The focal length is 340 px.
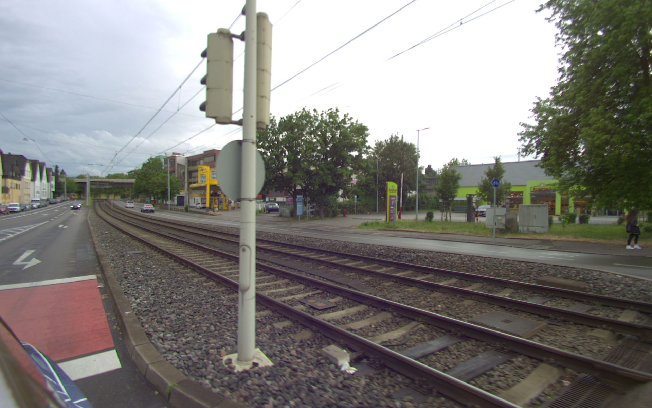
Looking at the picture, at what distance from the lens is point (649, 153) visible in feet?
49.6

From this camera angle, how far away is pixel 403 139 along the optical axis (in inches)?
2167

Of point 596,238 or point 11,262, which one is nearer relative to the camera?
point 11,262

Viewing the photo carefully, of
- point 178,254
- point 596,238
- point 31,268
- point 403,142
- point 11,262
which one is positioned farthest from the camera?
point 403,142

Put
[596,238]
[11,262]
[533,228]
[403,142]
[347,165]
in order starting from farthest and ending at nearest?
[403,142], [347,165], [533,228], [596,238], [11,262]

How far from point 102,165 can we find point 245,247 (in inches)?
1135

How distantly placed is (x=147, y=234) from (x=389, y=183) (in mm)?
18982

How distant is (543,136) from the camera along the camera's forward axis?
56.6 feet

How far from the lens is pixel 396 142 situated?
5503 cm

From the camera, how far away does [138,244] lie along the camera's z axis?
15541 mm

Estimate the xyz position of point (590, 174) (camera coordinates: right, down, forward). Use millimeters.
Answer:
(13457, -1380, 16940)

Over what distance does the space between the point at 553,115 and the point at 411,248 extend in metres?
9.68

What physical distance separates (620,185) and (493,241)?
6.00 metres

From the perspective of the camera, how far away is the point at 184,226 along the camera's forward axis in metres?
27.8

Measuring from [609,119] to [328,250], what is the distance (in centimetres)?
1194

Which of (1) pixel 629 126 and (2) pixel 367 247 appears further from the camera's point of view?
(1) pixel 629 126

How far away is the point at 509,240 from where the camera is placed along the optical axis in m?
16.6

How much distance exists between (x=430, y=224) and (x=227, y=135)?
23368 mm

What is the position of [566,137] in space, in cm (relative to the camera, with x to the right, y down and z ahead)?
(1126, -290, 1555)

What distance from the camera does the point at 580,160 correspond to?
1595 cm

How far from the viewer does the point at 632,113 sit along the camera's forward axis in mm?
13785

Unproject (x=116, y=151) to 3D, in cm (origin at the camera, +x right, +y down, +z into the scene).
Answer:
(-2151, -521, 3563)

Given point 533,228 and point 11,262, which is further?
point 533,228
